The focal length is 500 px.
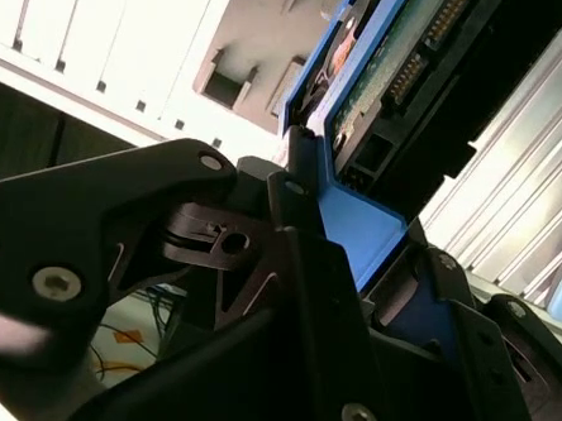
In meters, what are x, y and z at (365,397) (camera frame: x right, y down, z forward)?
(0.012, 0.027, 0.071)

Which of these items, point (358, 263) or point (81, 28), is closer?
point (358, 263)

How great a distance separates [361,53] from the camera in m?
0.156

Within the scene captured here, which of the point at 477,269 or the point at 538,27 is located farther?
the point at 477,269

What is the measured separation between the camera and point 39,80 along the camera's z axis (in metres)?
0.489

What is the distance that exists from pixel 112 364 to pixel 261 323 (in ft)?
5.504

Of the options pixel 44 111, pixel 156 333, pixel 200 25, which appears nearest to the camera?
pixel 200 25

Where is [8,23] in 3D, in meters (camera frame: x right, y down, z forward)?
(-0.244, -0.168, 0.462)

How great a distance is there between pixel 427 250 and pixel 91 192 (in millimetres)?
84

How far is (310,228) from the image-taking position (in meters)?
0.107

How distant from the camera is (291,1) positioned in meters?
0.399

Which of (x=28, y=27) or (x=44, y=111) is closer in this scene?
(x=28, y=27)

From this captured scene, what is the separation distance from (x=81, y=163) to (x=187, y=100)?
408 mm

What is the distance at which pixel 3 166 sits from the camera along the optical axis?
4.807 feet

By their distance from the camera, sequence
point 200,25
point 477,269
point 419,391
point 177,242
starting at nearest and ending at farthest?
point 419,391 → point 177,242 → point 200,25 → point 477,269

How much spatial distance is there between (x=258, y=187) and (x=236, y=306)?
3.0cm

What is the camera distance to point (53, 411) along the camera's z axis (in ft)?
0.217

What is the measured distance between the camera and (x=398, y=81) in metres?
0.127

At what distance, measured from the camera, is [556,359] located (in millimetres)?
106

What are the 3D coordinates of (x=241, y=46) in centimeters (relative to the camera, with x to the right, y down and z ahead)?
(-3.5, -14.6, 44.8)

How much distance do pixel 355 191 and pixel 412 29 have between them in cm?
4.5

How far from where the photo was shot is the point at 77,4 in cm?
45.0

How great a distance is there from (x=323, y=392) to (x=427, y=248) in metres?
0.073
